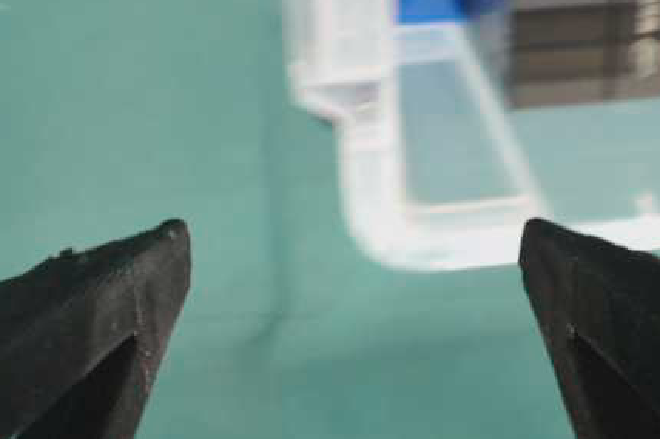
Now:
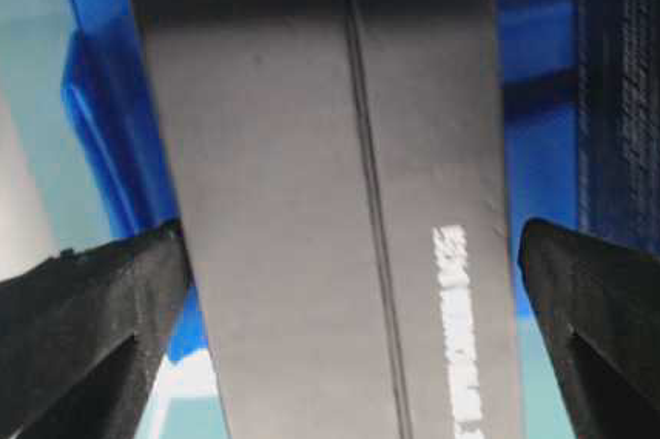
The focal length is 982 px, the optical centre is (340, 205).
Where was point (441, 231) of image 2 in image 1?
out of view
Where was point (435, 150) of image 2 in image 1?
out of view
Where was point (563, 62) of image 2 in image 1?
out of view
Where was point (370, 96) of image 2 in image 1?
out of view
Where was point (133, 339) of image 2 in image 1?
on the gripper
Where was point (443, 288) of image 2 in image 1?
out of view
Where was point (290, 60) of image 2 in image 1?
out of view
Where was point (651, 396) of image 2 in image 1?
on the gripper
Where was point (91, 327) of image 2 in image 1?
on the gripper
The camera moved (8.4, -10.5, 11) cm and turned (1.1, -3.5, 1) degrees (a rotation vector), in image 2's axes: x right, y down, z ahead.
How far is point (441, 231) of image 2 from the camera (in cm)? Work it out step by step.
In image 1: out of view, so can't triangulate
Estimated depth ≈ 15.2 cm
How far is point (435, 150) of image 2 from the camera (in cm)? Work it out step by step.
In image 1: out of view, so can't triangulate
Estimated depth ≈ 14.5 cm
